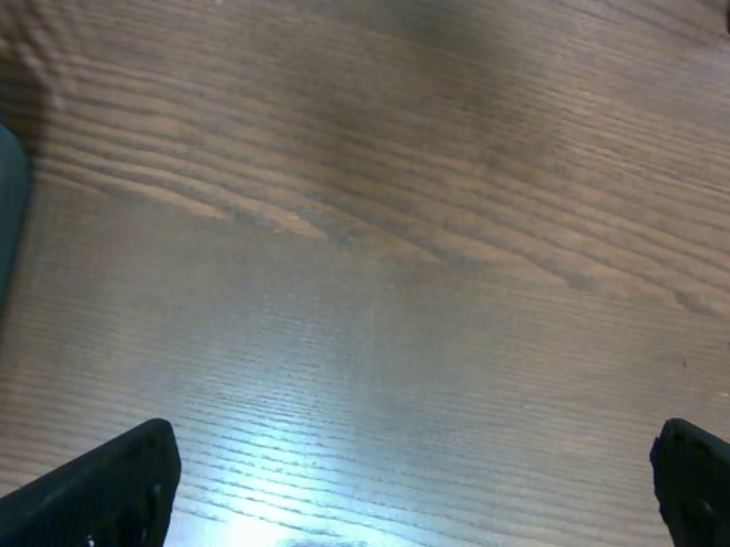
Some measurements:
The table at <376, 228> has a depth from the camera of 0.318m.
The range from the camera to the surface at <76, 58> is 0.315m.
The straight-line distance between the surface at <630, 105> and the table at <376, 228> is 0.200m.
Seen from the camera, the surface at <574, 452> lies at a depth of 0.317m.
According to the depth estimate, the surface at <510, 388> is 0.317m from the camera.
